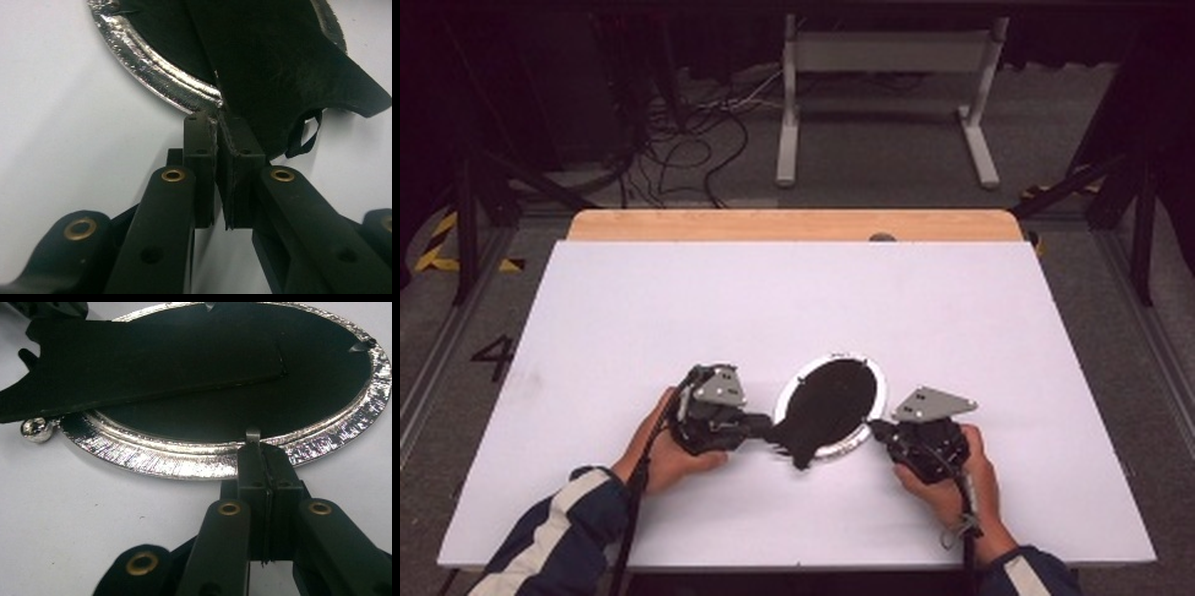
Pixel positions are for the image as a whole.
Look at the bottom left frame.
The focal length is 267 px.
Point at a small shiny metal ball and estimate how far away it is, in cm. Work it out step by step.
Position in the image: (35, 430)
Endpoints: (20, 425), (52, 433)
Size in the image = sqrt((52 - 20)^2 + (433 - 425)^2) = 33 px
Actual size: about 1.4 cm
Depth = focal length * actual size / size in the image = 267 * 1.4 / 33 = 11.3 cm
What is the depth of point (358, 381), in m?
0.12
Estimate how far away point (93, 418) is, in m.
0.10
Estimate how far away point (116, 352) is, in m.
0.12
